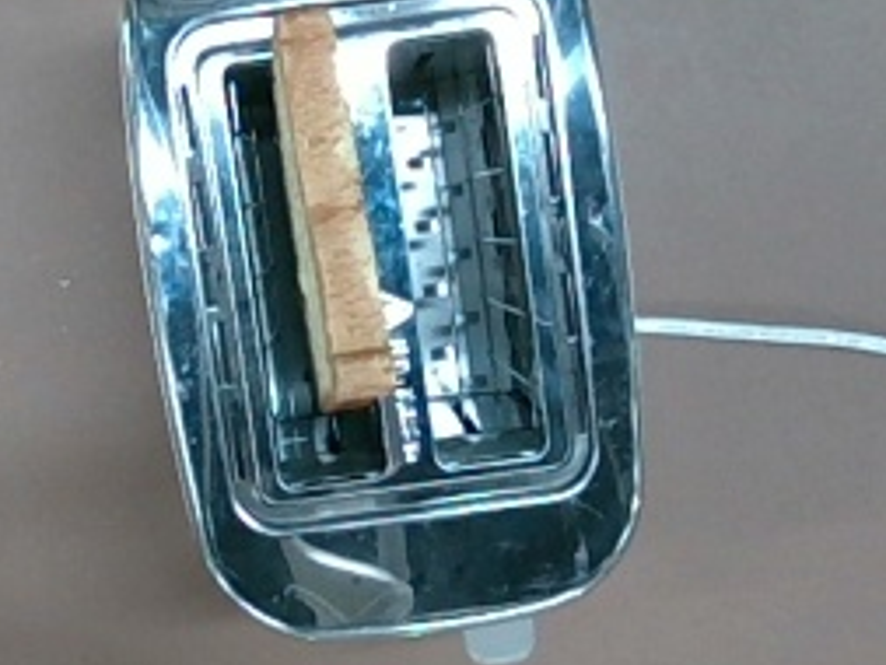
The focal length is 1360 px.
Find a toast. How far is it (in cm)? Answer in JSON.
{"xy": [344, 211], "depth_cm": 39.8}
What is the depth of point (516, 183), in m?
0.433
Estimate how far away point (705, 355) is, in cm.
61.5
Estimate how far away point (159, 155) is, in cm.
43.5
